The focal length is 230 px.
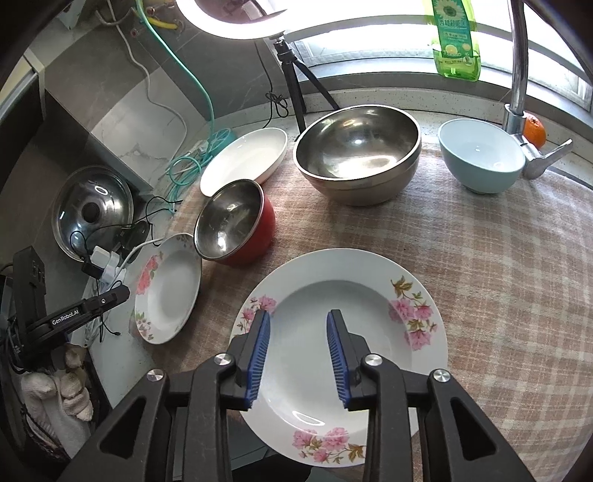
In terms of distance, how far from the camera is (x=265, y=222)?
250 mm

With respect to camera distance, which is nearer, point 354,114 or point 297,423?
point 297,423

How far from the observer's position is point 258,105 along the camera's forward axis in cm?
51.1

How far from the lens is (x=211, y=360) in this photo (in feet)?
0.248

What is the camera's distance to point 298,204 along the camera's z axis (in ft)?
0.990

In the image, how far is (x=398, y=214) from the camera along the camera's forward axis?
0.235 metres

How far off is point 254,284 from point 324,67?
0.524 metres

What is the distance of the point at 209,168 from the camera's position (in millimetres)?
409

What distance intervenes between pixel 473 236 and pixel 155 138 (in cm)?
75.4

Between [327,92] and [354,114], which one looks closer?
[354,114]

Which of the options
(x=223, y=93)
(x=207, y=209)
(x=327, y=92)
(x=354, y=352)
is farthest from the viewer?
(x=223, y=93)

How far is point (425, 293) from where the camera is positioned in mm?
168

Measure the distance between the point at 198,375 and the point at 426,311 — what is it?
169mm

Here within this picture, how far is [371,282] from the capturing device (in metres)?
0.197

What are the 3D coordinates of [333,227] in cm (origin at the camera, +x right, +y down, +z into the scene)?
(4.1, -3.5, 26.3)

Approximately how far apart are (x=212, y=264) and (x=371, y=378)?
297 millimetres

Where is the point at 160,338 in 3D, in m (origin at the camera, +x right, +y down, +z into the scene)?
(-0.194, 0.114, 0.268)

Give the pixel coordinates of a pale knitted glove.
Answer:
(66, 392)
